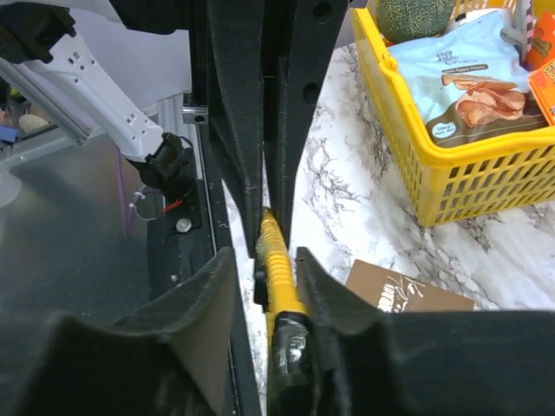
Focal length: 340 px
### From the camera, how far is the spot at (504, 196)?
454 millimeters

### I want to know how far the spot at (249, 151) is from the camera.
156 millimeters

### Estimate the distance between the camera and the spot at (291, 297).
98 millimeters

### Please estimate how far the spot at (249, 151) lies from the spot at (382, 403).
132 millimeters

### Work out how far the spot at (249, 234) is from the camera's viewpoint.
169 millimeters

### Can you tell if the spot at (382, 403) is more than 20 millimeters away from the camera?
Yep

